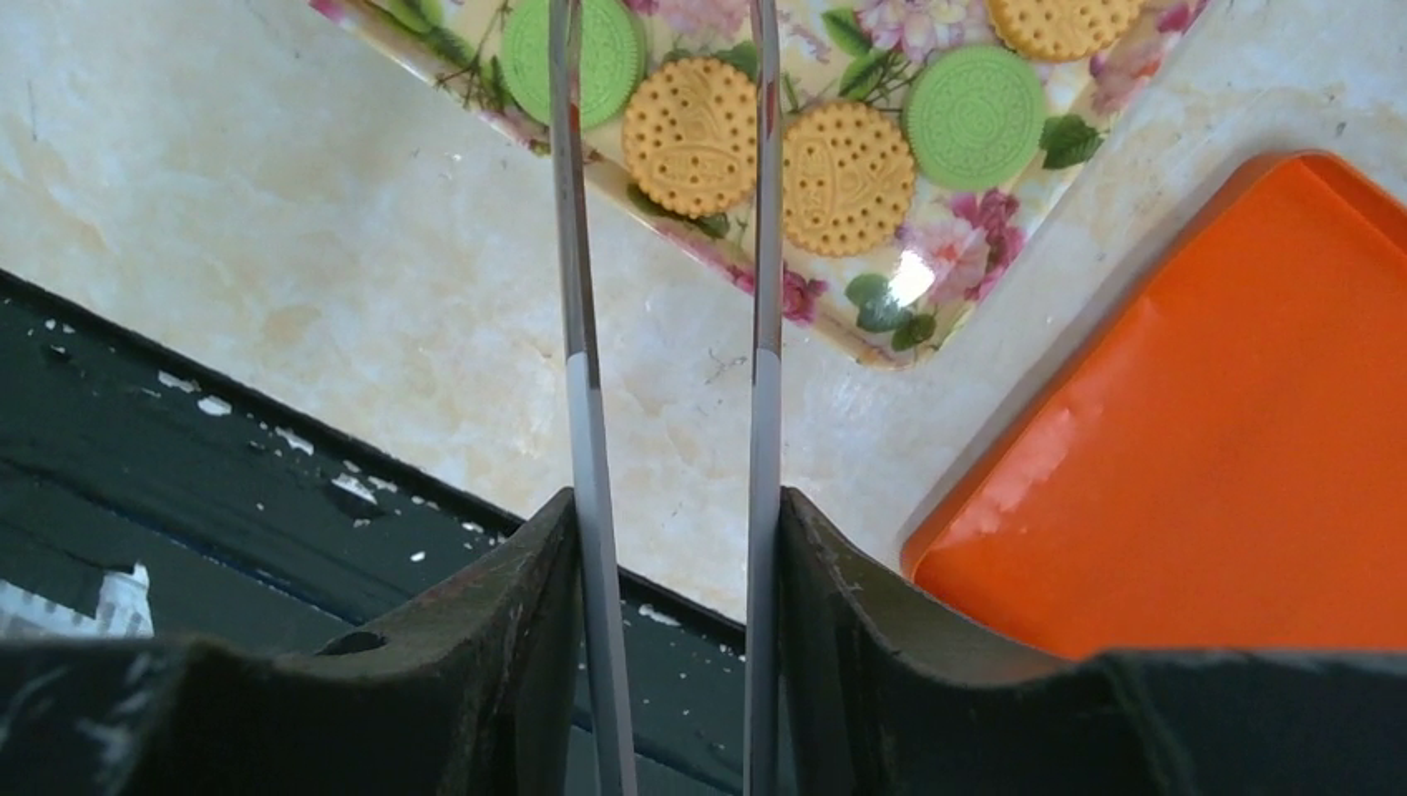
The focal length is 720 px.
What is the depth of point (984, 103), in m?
0.226
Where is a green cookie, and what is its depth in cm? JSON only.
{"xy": [974, 111], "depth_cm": 22.6}
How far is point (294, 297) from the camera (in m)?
0.261
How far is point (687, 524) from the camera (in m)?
0.281
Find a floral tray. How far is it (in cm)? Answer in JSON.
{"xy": [886, 299], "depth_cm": 25.3}
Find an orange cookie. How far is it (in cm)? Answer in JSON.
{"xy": [847, 158], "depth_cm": 22.9}
